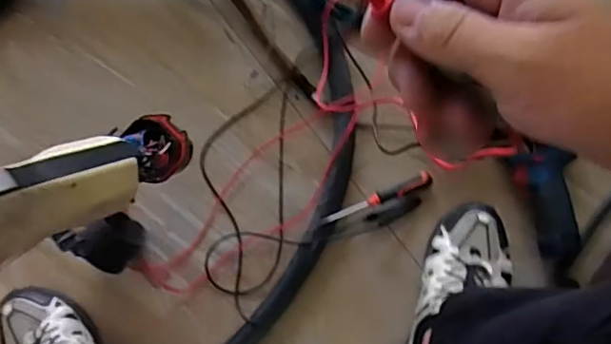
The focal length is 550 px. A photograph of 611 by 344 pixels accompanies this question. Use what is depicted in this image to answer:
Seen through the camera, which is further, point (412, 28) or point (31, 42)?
point (31, 42)

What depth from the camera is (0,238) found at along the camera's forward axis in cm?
46.1

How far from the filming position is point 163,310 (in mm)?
732

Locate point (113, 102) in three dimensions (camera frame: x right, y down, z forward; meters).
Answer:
(-0.273, -0.100, 0.791)

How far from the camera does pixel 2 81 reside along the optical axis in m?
0.798

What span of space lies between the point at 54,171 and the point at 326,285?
0.415m

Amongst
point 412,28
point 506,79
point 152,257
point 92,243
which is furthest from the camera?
point 152,257

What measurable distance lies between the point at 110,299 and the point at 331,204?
0.319 meters

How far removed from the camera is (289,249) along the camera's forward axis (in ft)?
2.471

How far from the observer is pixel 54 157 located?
0.474 metres

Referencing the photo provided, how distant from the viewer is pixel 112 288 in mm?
737

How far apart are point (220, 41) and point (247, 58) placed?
48mm

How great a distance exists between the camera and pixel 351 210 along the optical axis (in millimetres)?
751

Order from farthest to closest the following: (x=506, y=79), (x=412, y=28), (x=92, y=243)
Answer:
1. (x=92, y=243)
2. (x=412, y=28)
3. (x=506, y=79)

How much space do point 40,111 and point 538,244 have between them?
28.18 inches

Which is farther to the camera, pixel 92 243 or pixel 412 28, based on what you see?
pixel 92 243

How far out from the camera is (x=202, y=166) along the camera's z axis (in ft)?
2.538

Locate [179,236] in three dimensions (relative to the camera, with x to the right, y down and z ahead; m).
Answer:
(-0.171, 0.087, 0.752)

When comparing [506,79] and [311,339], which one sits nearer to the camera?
[506,79]

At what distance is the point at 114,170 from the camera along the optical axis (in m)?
0.511

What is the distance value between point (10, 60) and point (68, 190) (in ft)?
1.436

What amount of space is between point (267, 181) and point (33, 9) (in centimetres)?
42.6

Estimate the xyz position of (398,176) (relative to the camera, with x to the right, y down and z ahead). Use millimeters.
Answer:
(125, 6, 748)
